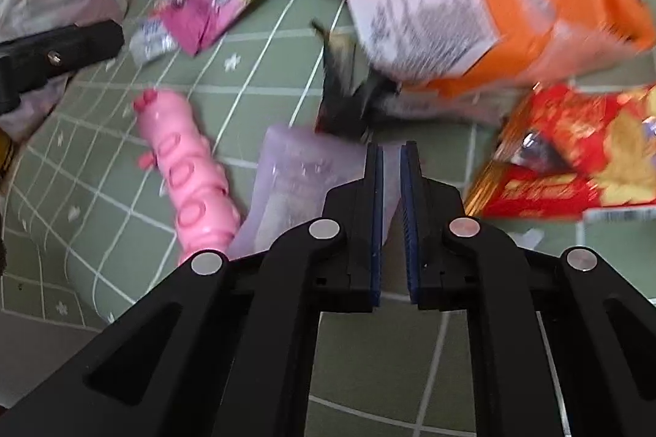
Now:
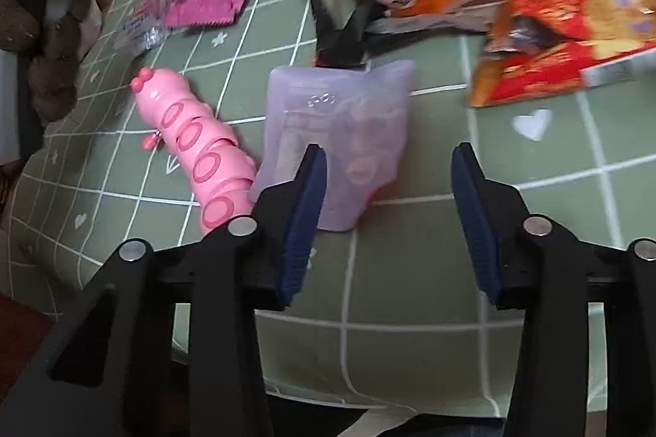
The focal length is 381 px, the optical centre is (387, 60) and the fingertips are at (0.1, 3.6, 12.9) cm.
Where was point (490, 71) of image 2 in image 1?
[492, 177]
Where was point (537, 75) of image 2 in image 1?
[537, 203]
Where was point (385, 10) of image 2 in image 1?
[396, 85]
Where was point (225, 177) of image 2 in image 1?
[208, 228]
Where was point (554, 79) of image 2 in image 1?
[554, 211]
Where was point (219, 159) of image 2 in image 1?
[204, 209]
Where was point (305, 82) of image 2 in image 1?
[300, 147]
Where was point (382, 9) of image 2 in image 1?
[393, 84]
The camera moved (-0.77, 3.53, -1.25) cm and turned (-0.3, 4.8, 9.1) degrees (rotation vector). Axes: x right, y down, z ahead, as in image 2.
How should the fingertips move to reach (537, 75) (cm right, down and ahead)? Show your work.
Same point in image 1: (537, 203)
Lens distortion: too large to triangulate
Depth by eye ≈ 14.2 cm
Right of the camera ≈ 5.9 cm
Down from the camera ≈ 0.6 cm
From the fingertips = (right, down, depth) − fingertips = (5.9, 0.6, 14.2) − (0.1, 3.6, 12.9) = (5.8, -3.0, 1.3) cm
Between the fingers? no
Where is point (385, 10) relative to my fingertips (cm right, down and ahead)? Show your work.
Same point in image 1: (396, 85)
Lens distortion: small
Without the rotation = (396, 85) rotated by (0.3, -4.8, -9.1) degrees = (368, 84)
Disparity in y = 84 − 10 = 74 px
Pixels from centre = 84 − 60 = 24 px
Depth = (focal length × move down − pixels from centre × move ahead) ÷ disparity = (381 × 3.53 − 24 × (-1.25)) ÷ 74 = (1344.93 − (-30)) ÷ 74 = 1374.93 ÷ 74 = 18.6 cm
Right of the camera = (x − centre x) × depth ÷ focal length = (385 − 387) × 18.6 ÷ 381 = -0.1 cm
Down from the camera = (y − centre y) × depth ÷ focal length = (10 − 60) × 18.6 ÷ 381 = -2.4 cm
From the fingertips = (right, down, depth) − fingertips = (-0.1, -2.4, 18.6) − (0.1, 3.6, 12.9) = (-0.2, -6.0, 5.7) cm
Between the fingers? no
